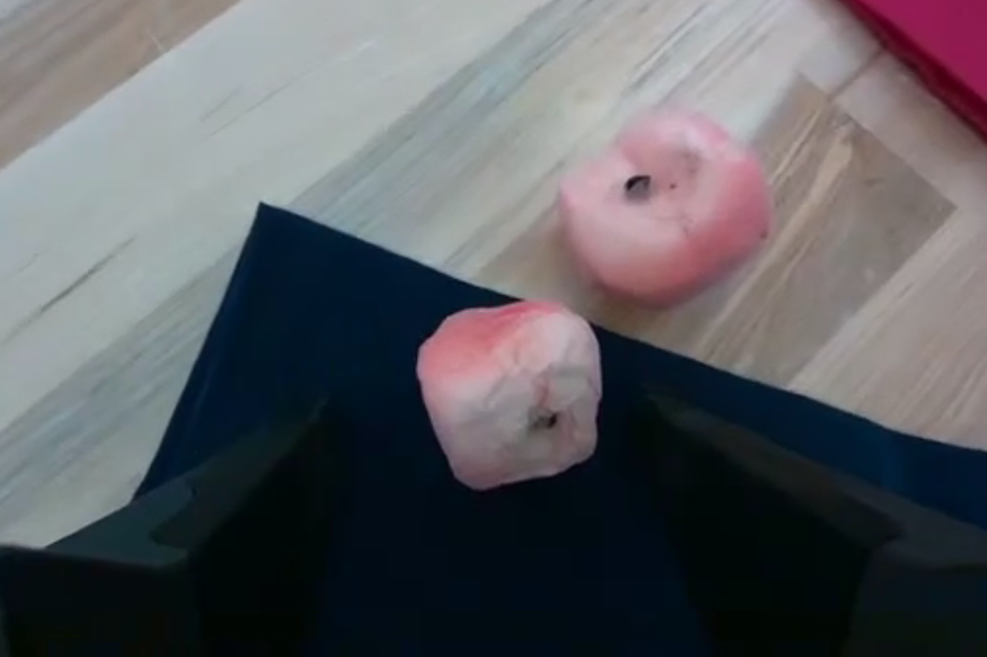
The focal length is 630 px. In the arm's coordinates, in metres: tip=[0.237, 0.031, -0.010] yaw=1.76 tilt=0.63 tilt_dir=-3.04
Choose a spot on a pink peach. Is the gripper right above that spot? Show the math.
Pink peach: pixel (512, 394)
Spot straight below the gripper: (479, 422)
Gap right in the picture: about 0.001 m
Gap up in the picture: about 0.002 m
Picture right, in the arm's axes = (cos(yaw), sin(yaw)) = (cos(1.76), sin(1.76)) = (-0.188, 0.982)
Picture up, in the arm's axes = (-sin(yaw), cos(yaw)) = (-0.982, -0.188)
Move = gap right * picture right + gap up * picture up = 0.001 * (-0.188, 0.982) + 0.002 * (-0.982, -0.188) = (-0.002, 0.001) m
Goal = tip + move = (0.237, 0.031) + (-0.002, 0.001) = (0.235, 0.032) m
Distance to move = sqrt((-0.002)^2 + 0.001^2) = 0.002 m
Lined up (within 0.02 m)? 0.002 < 0.02, so yes
